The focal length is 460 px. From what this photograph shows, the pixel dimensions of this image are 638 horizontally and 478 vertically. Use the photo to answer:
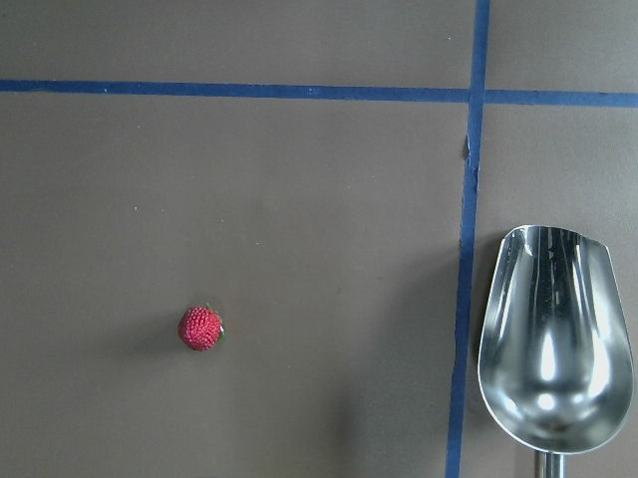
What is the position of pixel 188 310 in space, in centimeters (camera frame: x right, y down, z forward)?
(-9.9, 5.5, 34.7)

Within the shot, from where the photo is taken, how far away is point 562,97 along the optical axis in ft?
1.08

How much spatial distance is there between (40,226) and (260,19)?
0.24 m

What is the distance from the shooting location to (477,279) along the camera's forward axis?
0.34 metres

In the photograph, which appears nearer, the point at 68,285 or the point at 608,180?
the point at 608,180

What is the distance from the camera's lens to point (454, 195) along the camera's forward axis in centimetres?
33.9

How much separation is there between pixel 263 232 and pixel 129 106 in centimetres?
14.7

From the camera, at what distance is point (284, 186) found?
0.35 meters

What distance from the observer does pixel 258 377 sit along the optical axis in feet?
1.17

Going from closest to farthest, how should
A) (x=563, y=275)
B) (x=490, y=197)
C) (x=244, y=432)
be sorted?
(x=563, y=275)
(x=490, y=197)
(x=244, y=432)

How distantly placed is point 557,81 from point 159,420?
15.55 inches

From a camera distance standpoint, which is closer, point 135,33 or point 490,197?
point 490,197

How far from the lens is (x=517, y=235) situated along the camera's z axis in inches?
12.78

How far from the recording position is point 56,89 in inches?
14.60

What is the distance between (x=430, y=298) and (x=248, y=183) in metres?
0.16

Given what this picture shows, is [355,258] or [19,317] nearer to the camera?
[355,258]

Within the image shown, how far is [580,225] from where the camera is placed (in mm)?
330

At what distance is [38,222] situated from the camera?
37.4 cm

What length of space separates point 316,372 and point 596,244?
219 millimetres

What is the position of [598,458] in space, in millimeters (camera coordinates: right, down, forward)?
(201, 160, 331)

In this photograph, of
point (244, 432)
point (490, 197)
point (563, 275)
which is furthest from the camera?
point (244, 432)

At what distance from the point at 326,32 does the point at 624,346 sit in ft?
0.99

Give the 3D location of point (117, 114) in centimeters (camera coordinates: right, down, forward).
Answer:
(-16.1, -9.8, 36.6)
